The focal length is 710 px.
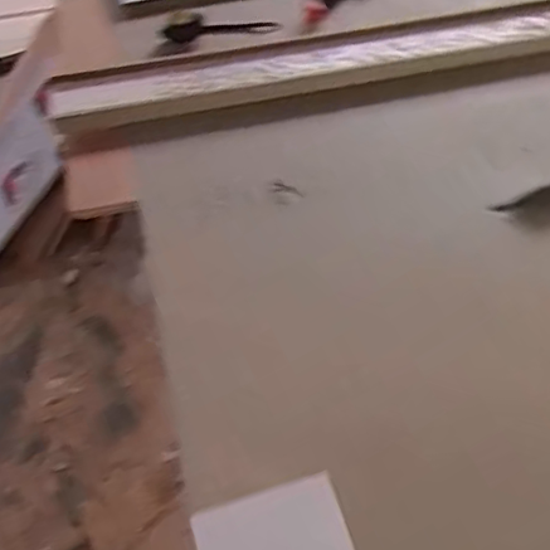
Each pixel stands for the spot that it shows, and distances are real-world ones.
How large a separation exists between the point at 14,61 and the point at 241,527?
2124 mm

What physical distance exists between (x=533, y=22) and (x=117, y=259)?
114.5 centimetres

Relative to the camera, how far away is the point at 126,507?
1.518 m

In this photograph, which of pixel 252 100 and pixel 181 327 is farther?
pixel 252 100

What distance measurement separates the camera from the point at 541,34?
1086 millimetres

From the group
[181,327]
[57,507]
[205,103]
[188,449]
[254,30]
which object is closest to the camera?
[188,449]

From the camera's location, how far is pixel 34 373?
5.601 feet

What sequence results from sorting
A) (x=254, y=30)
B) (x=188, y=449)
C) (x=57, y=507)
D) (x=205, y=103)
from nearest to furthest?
(x=188, y=449)
(x=205, y=103)
(x=254, y=30)
(x=57, y=507)

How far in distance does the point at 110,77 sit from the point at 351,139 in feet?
1.269

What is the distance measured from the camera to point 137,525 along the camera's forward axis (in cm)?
148.2

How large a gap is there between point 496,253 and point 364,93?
33.5 cm

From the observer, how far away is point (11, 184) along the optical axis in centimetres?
183.0

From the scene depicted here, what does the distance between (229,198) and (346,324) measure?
261 mm

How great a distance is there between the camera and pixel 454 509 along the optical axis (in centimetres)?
69.0

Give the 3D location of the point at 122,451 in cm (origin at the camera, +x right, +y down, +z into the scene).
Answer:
(-32.2, 36.8, 158.5)

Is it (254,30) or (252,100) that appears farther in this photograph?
(254,30)

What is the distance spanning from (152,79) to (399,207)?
44.0 cm

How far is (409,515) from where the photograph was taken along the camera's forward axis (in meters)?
0.696

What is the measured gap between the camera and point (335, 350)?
2.683 feet

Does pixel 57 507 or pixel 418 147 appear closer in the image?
pixel 418 147

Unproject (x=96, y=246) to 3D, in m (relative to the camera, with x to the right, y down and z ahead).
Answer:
(-0.454, -0.078, 1.839)

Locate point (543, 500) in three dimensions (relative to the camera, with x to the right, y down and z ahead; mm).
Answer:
(245, 203, 672)

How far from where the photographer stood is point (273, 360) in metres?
0.850
